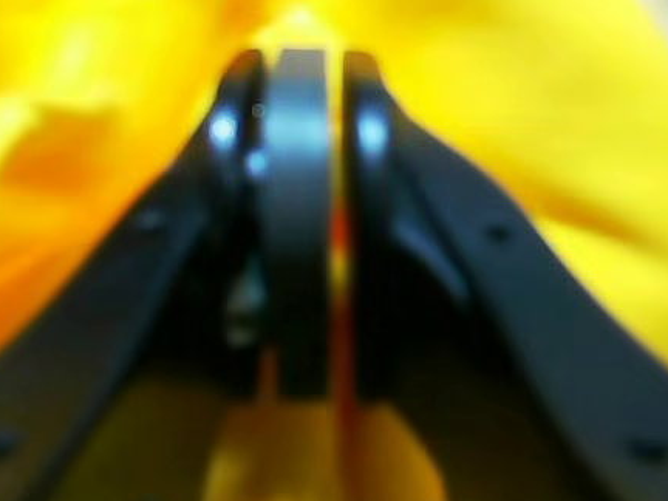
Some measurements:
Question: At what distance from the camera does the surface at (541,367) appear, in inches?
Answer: 2.6

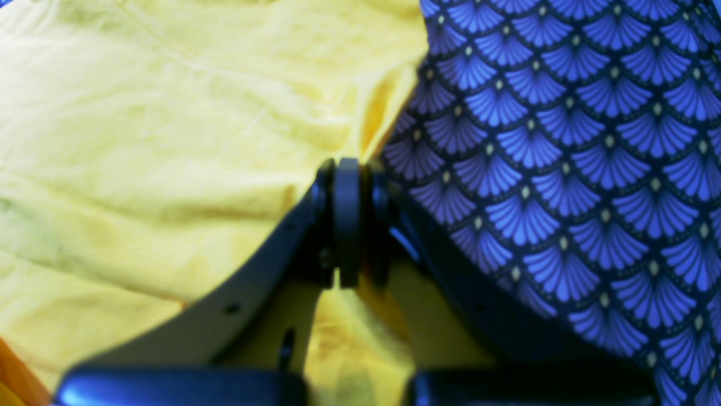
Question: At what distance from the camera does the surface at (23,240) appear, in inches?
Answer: 6.5

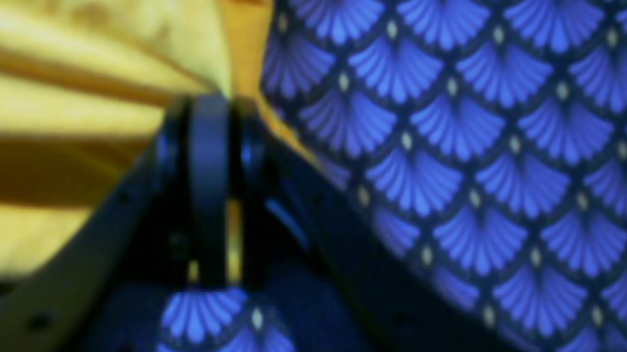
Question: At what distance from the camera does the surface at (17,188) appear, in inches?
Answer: 4.6

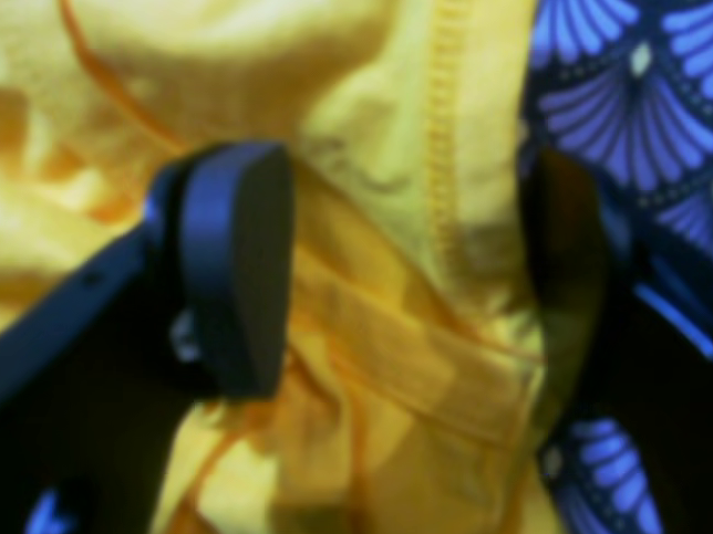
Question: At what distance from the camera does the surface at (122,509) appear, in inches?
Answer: 3.2

